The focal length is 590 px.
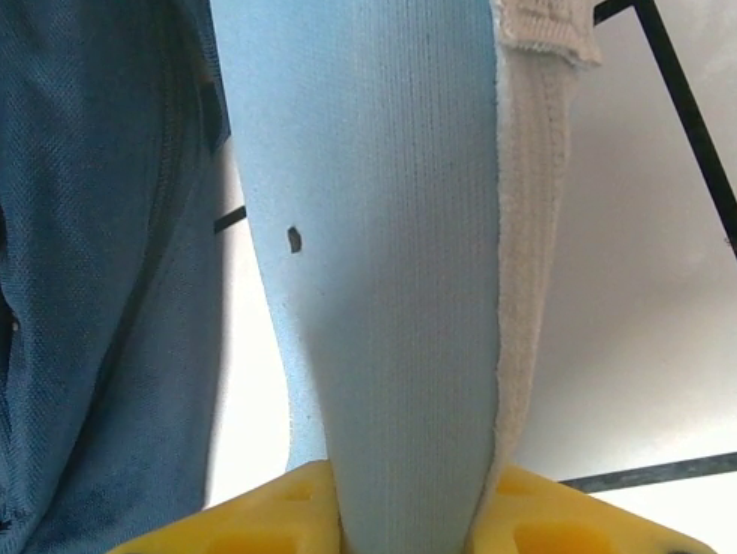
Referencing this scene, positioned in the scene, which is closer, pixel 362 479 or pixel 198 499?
pixel 362 479

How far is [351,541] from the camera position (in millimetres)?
69

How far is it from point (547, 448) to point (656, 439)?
2.5 cm

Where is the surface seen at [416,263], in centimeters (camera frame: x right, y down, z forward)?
(0.5, -0.1, 6.1)

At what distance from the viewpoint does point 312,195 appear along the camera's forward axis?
2.72 inches

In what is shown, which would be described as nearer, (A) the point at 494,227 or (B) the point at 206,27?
(A) the point at 494,227

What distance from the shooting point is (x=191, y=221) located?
176mm

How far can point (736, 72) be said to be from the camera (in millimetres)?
114

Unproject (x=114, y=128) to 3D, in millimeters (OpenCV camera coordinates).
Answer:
(-65, -38, 155)

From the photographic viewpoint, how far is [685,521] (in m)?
0.13

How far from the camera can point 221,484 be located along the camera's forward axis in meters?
0.20

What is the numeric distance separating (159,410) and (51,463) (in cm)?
3.3

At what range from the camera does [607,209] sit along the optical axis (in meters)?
0.13

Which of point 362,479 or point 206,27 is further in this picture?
point 206,27

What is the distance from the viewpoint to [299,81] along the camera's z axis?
2.67 inches

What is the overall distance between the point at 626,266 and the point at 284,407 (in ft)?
0.36

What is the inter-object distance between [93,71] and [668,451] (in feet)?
0.54

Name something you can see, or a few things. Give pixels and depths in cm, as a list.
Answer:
- blue pouch [362, 207]: 6.2 cm
